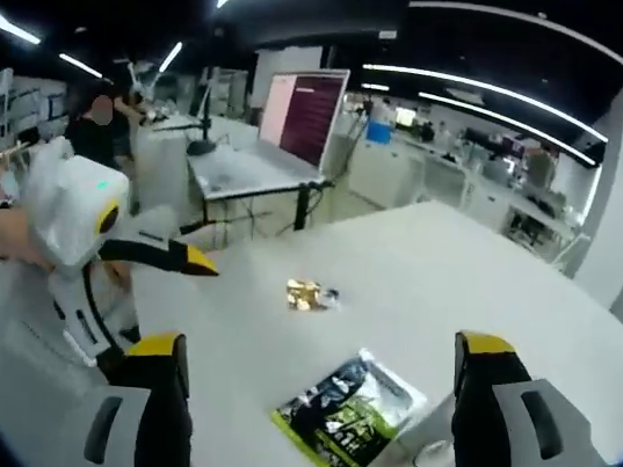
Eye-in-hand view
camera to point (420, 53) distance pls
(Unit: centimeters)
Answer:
315.6cm
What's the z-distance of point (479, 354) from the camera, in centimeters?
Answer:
7.0cm
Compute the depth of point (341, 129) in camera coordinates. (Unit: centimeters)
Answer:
315.0cm
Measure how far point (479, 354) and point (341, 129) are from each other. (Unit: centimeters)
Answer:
343.5cm
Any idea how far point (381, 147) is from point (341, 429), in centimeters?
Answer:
271.6cm
